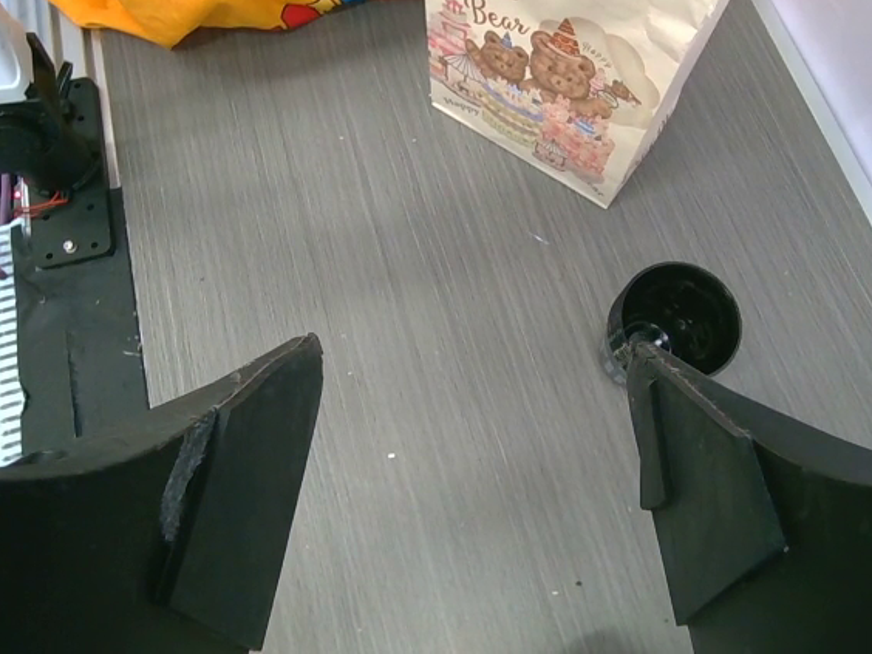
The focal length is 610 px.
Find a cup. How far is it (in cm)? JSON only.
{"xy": [679, 317], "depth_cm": 49.1}
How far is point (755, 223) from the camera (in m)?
0.60
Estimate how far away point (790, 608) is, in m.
0.07
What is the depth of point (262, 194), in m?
0.59
